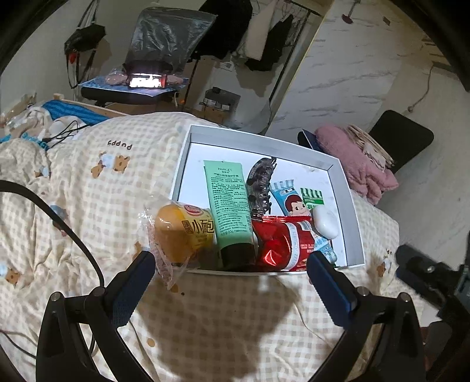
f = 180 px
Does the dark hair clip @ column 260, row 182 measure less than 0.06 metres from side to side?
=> yep
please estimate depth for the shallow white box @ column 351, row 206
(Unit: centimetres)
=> Maybe 24.4 centimetres.
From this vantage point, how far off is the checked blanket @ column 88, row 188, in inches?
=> Its depth is about 8.5 inches.
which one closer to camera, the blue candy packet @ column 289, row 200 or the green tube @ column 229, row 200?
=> The green tube is in front.
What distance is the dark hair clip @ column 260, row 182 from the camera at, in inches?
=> 9.0 inches or so.
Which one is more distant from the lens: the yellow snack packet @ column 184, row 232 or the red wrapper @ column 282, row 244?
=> The red wrapper, it's more distant.
